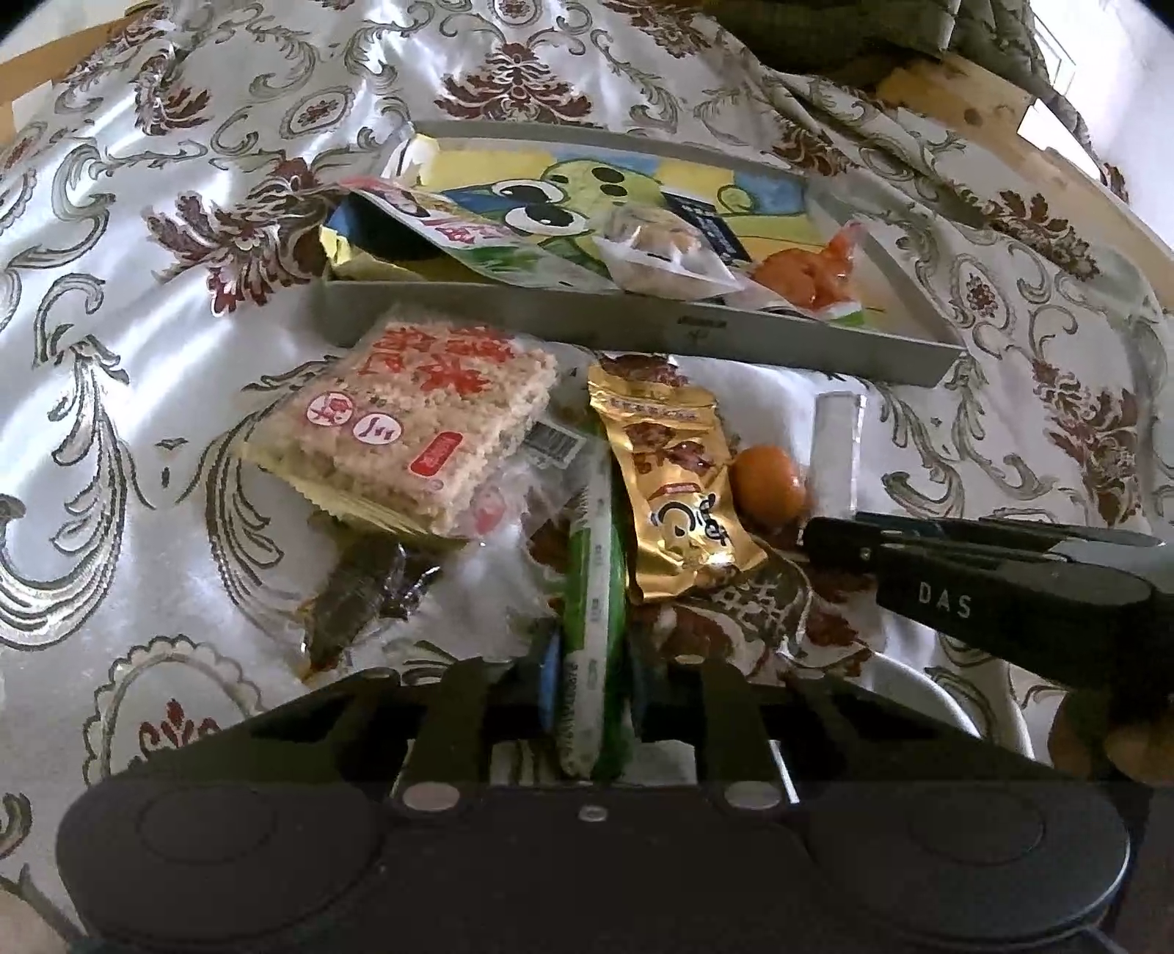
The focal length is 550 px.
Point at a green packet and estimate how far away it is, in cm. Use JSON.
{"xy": [588, 730], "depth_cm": 12.3}
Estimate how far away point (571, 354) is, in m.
0.23
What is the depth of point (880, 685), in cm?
17.9
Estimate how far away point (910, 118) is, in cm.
45.3
